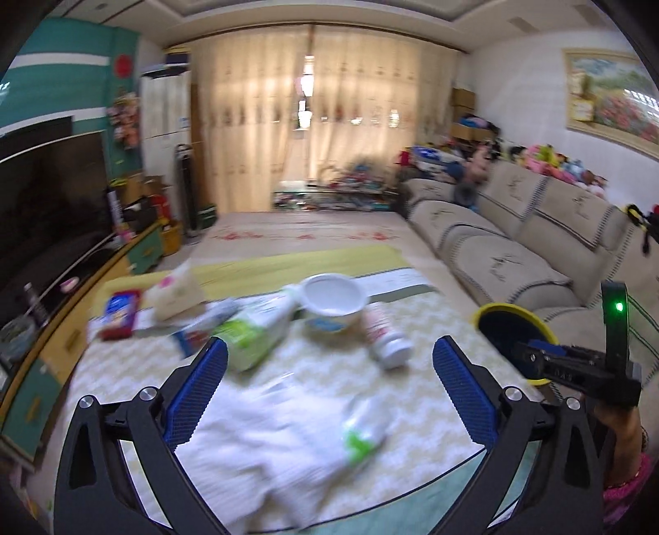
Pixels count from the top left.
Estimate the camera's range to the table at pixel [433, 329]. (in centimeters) 35.7cm
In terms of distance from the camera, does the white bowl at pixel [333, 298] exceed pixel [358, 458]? yes
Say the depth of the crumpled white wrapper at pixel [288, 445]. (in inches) 6.6in
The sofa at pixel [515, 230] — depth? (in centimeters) 146.9cm
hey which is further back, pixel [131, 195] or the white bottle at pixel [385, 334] pixel [131, 195]
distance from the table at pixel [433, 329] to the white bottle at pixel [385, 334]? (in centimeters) 10.8cm
